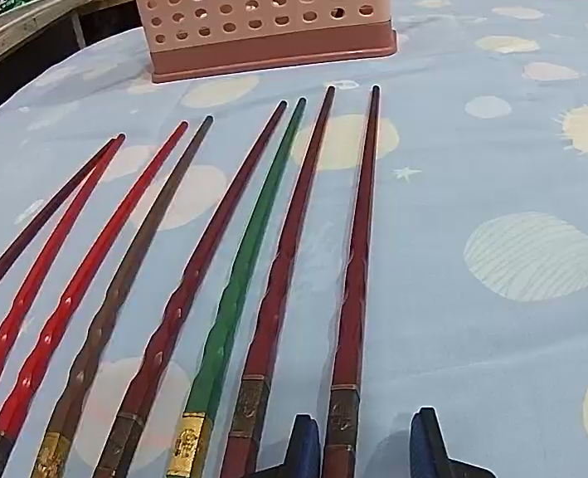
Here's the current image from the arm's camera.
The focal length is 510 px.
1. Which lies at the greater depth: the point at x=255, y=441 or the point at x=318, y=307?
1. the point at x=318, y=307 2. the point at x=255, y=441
1. the point at x=318, y=307
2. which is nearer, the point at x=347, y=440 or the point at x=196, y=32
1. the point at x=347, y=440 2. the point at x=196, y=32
1. the point at x=347, y=440
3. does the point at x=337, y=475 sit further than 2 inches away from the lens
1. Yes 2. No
1. Yes
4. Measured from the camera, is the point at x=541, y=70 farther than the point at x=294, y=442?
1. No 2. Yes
2. Yes
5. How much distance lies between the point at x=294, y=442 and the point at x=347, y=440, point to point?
1 inch
